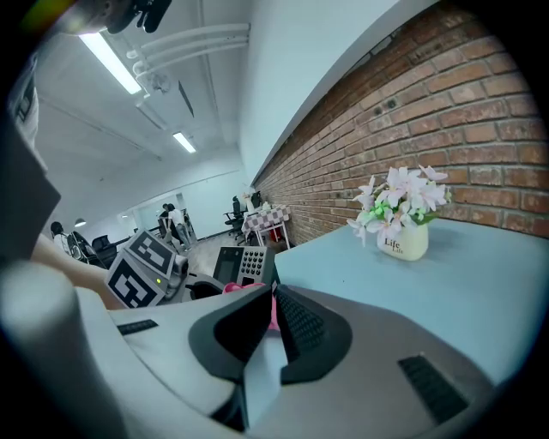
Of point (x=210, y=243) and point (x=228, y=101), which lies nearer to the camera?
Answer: In the depth comparison of point (x=210, y=243) and point (x=228, y=101), the closer one is point (x=228, y=101).
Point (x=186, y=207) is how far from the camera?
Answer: Seen from the camera, point (x=186, y=207) lies at a depth of 3.73 metres.
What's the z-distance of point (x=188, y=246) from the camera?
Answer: Point (x=188, y=246) lies at roughly 3.47 metres from the camera.
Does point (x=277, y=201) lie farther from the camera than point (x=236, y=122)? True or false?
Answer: false
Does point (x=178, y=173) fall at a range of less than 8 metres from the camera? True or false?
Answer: true
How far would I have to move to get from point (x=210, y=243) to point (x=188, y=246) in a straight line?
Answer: Taking depth into account, point (x=210, y=243) and point (x=188, y=246) are 0.81 metres apart.
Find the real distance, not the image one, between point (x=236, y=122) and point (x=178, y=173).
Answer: The vector from point (x=236, y=122) to point (x=178, y=173) has a length of 2.49 metres.
